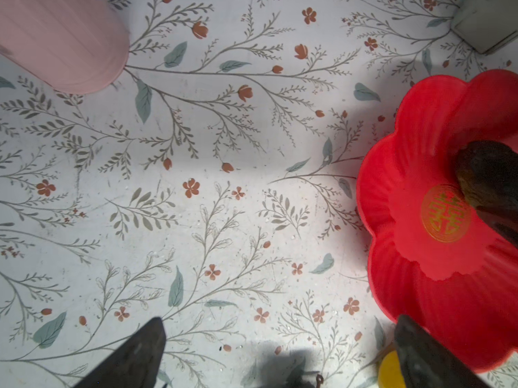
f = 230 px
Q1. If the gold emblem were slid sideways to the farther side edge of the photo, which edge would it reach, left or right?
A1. Left.

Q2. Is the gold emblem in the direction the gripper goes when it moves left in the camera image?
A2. No.

